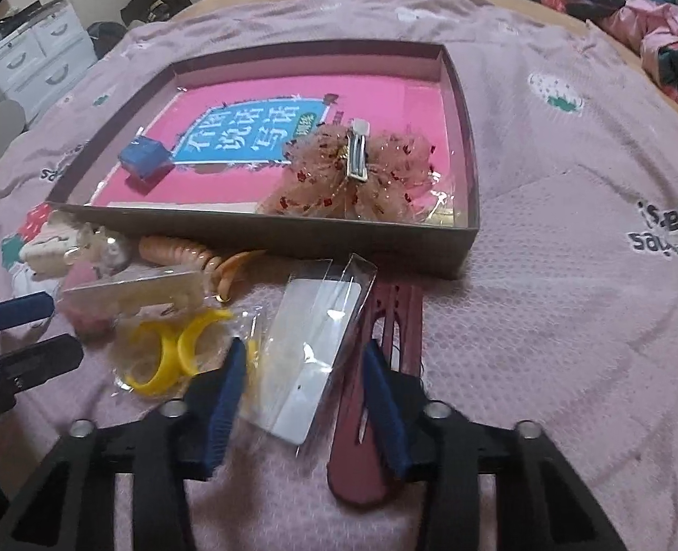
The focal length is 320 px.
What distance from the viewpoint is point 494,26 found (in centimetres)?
34.0

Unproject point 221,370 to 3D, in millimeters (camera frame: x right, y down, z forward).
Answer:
(-37, 31, 96)

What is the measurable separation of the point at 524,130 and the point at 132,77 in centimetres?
50.8

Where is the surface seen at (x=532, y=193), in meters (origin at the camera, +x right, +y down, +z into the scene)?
(0.124, -0.050, 0.174)

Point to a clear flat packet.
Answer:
[316, 342]

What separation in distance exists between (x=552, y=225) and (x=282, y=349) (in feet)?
0.55

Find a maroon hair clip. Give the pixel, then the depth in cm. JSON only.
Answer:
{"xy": [360, 471], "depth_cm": 9.7}

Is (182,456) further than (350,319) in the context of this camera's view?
No

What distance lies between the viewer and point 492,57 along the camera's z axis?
26.5 centimetres

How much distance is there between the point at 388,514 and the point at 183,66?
431 mm

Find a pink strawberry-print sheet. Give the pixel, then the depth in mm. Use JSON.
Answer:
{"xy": [571, 264], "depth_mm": 147}

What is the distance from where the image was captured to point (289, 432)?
4.45 inches

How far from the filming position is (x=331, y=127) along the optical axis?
18.5 centimetres

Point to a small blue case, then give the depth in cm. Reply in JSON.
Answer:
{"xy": [145, 160], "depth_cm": 20.2}

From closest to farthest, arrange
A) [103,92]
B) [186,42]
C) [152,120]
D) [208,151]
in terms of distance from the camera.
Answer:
[208,151]
[152,120]
[103,92]
[186,42]

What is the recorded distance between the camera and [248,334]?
14.9 centimetres

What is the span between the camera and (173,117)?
0.27 m

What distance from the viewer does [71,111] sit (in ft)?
1.11

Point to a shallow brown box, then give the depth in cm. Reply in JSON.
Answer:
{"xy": [266, 232], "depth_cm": 14.9}

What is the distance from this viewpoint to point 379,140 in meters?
0.17

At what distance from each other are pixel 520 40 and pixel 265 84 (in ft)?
1.18

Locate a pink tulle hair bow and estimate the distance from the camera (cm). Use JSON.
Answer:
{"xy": [353, 177], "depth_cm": 15.8}

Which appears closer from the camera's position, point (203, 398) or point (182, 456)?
point (182, 456)
